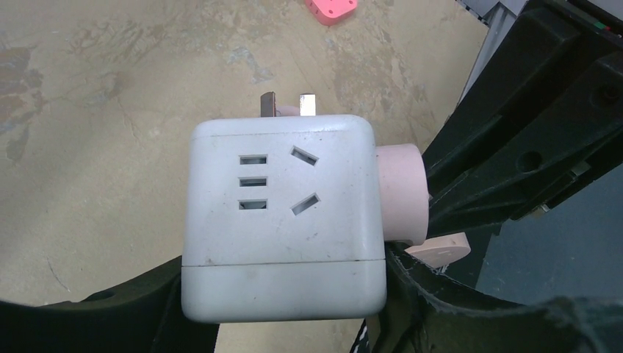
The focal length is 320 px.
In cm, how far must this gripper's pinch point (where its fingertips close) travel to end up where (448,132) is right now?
8.6

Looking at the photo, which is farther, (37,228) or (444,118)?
(444,118)

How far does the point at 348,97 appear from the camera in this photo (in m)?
0.41

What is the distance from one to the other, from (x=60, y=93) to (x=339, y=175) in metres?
0.34

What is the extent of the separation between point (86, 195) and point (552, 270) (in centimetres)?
57.1

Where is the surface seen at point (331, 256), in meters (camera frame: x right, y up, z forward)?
(0.004, -0.022, 0.089)

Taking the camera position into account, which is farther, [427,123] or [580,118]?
[427,123]

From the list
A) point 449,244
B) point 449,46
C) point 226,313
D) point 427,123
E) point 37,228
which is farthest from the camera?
point 449,46

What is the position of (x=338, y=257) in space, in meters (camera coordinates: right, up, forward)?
(0.006, -0.022, 0.089)

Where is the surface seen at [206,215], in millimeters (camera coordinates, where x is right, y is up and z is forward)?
(-32, -10, 91)

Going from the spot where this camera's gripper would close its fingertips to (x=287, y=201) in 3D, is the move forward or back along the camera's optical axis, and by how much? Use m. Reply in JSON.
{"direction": "back", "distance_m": 0.055}

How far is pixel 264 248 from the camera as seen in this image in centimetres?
8.9

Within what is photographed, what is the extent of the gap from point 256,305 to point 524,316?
6.4 cm

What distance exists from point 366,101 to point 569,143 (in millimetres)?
314

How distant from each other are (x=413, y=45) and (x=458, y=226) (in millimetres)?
395

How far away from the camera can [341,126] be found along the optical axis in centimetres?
10.2

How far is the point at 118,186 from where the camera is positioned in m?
0.30

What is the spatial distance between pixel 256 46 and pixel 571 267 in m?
0.53

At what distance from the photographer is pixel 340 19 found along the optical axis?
0.44 meters

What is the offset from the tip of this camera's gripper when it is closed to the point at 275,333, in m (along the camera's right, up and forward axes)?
(-0.033, -0.127, 0.160)

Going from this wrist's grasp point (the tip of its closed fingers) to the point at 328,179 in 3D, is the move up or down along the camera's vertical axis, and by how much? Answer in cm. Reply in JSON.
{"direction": "up", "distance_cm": 2.4}

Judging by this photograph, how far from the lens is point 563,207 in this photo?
476 mm

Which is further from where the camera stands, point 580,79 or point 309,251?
point 580,79

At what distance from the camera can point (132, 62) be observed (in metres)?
0.33

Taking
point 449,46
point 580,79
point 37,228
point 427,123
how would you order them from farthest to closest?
point 449,46
point 427,123
point 37,228
point 580,79

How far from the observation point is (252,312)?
3.35 inches

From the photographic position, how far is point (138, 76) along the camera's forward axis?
0.33m
